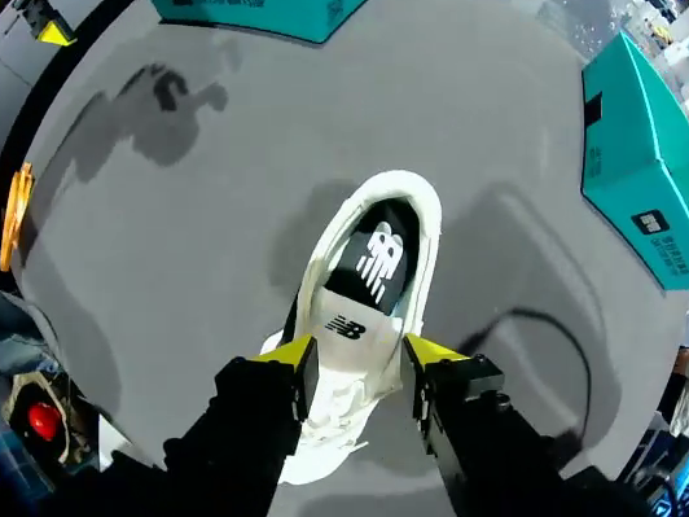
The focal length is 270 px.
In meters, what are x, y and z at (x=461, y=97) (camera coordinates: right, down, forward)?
(0.140, -0.192, 0.268)

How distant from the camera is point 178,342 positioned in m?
0.25

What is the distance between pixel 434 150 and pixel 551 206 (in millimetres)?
165

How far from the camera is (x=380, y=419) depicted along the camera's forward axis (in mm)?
247

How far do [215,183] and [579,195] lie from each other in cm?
45.3

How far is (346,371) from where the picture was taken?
0.482 ft

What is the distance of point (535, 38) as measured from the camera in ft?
0.92

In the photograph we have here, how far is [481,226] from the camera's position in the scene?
0.26 meters

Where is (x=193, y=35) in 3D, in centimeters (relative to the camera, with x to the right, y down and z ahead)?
(-24.6, -34.1, 27.4)

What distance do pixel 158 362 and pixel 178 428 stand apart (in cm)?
8.8

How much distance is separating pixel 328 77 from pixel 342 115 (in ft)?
0.20

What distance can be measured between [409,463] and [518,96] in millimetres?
482

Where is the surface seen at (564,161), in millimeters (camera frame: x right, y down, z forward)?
(295, -125, 264)

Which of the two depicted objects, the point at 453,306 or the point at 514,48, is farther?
the point at 514,48

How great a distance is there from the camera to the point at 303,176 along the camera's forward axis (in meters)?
0.26

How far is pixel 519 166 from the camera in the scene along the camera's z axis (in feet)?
0.86

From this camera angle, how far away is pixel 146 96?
0.27m

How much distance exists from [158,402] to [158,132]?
13.10 inches

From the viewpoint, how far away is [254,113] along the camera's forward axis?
0.870ft
